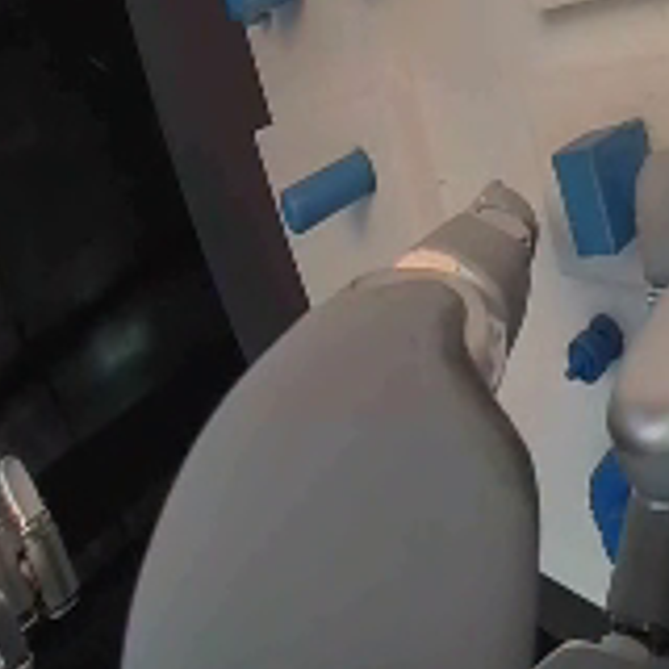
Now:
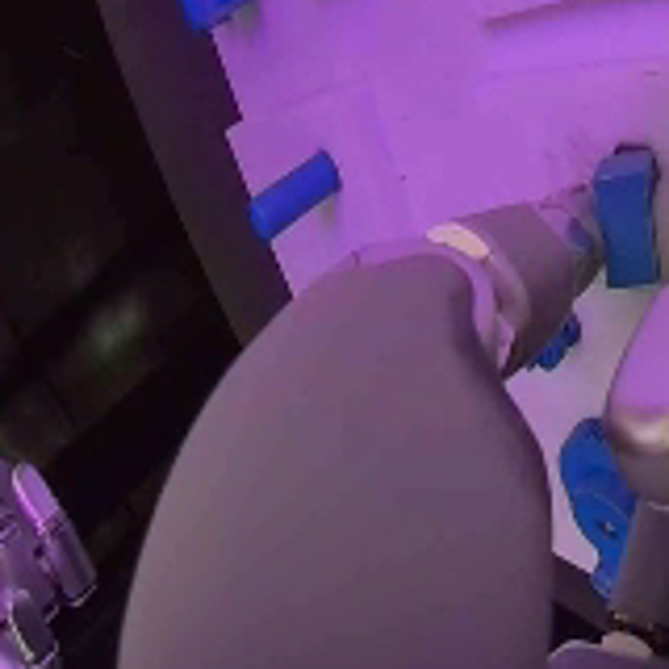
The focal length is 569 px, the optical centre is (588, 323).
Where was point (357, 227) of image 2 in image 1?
[388, 231]
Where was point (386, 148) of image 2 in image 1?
[427, 150]
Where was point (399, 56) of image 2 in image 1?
[449, 52]
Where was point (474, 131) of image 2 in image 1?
[525, 130]
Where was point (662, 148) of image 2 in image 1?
out of view
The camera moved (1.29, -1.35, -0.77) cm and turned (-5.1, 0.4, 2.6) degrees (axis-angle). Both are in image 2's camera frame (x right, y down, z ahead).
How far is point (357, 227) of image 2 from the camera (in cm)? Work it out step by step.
Same point in image 1: (388, 231)
Lens distortion: too large to triangulate
Depth by eye ~ 23.6 cm
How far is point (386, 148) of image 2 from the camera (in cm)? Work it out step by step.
Same point in image 1: (427, 150)
Lens distortion: too large to triangulate
Depth by eye ~ 20.9 cm
